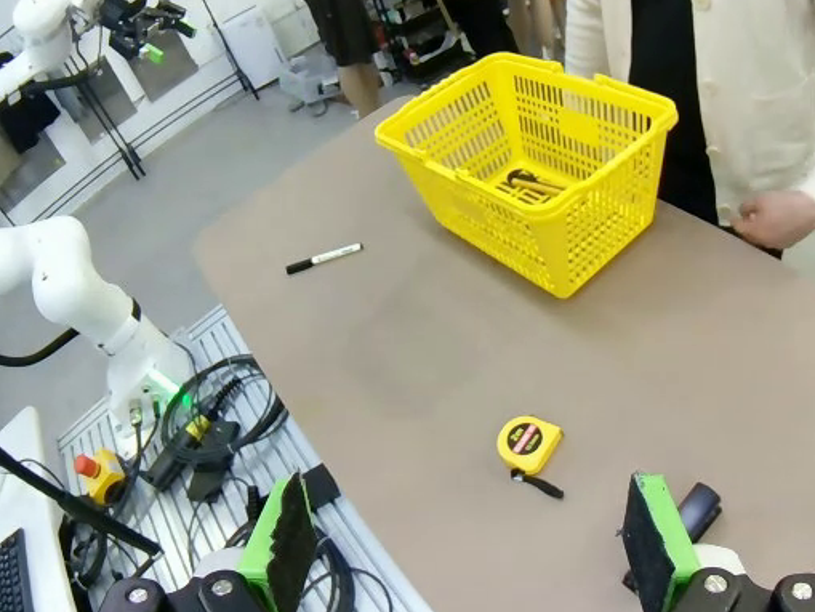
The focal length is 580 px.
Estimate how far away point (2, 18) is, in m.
2.684
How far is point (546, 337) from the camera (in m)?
0.712
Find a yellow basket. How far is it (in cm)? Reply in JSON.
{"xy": [533, 161], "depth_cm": 92.9}
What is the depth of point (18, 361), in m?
0.835
